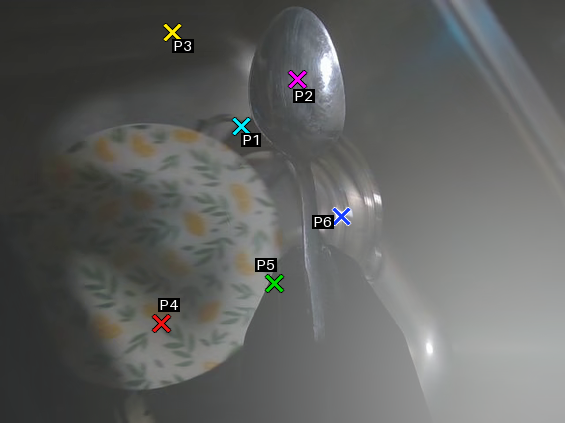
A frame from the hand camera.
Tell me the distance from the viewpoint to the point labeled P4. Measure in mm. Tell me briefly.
Its depth is about 248mm.
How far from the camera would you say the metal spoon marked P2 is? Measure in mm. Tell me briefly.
Around 123mm.
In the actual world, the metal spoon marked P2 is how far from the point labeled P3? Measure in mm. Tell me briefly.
That's roughly 274mm.
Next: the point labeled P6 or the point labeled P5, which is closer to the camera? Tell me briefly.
The point labeled P5 sits closer.
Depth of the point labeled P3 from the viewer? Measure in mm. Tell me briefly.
Roughly 342mm from the viewpoint.
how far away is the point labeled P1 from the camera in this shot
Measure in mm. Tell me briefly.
Depth: 309mm.
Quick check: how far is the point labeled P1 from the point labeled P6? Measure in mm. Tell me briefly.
Around 120mm.
